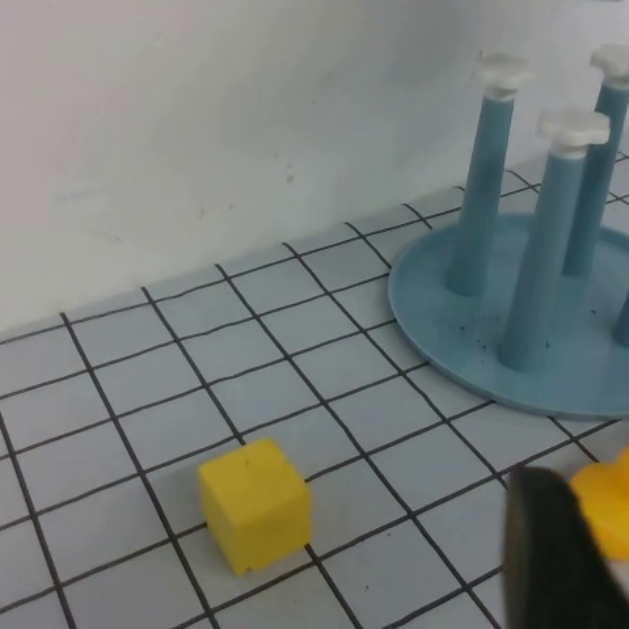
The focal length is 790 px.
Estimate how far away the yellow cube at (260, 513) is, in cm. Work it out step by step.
True size ≈ 5.0 cm
Opposite edges: (233, 450), (280, 557)
Apparent size = √((280 - 233)² + (557 - 450)²) = 117 px
Distance = focal length × true size / apparent size = 790 × 5.0 / 117 = 33.8 cm
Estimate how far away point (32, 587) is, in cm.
34.2
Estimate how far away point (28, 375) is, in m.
0.451
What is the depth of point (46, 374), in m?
0.452
